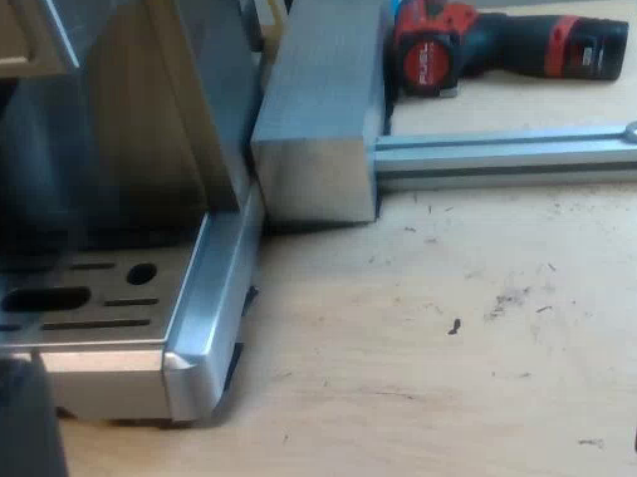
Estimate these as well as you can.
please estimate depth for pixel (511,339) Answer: about 46.3cm
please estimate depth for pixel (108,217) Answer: about 51.8cm
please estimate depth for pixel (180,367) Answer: about 42.2cm
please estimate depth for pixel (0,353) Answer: about 44.6cm
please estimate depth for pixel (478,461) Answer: about 40.8cm
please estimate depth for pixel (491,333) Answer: about 46.8cm
